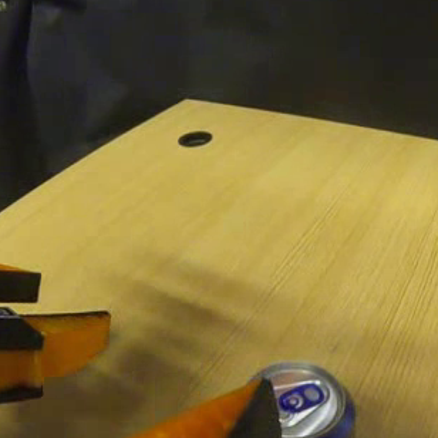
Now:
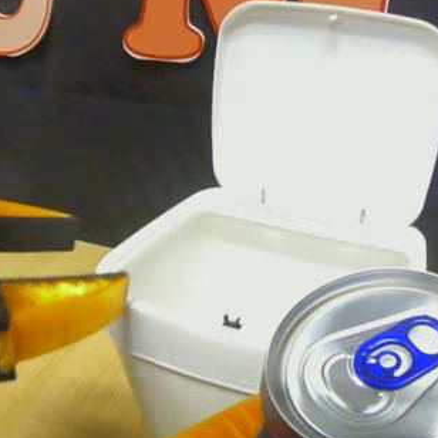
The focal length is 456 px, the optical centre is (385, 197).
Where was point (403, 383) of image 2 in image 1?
moved
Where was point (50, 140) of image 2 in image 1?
[316, 2]
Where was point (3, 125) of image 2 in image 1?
out of view
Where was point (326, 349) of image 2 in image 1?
moved
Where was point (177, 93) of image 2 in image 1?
out of view
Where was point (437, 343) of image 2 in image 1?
moved
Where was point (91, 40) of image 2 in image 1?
out of view
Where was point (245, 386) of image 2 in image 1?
out of view
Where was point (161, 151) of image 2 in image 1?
out of view
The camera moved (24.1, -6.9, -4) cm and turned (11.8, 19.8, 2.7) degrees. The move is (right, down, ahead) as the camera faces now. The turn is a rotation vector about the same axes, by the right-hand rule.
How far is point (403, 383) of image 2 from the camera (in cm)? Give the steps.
Match in image 1: it moved, so can't triangulate
Depth by eye: about 10.0 cm
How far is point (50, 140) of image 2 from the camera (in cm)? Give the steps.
Match in image 1: (316, 2)
Lens distortion: too large to triangulate
Depth by eye: about 58.1 cm
